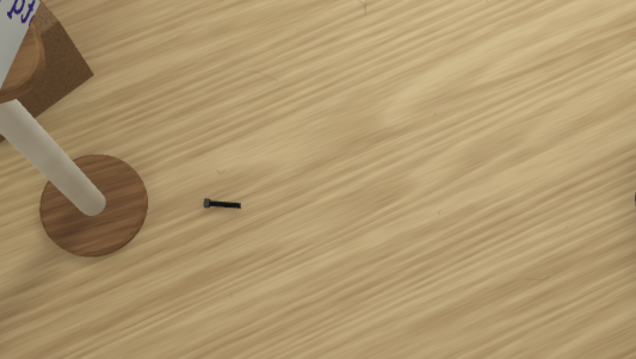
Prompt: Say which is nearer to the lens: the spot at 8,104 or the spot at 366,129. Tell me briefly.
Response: The spot at 8,104, by the look of it.

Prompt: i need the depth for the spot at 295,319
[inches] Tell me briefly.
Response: 22.1 inches or so.

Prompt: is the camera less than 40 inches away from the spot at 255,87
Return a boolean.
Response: True

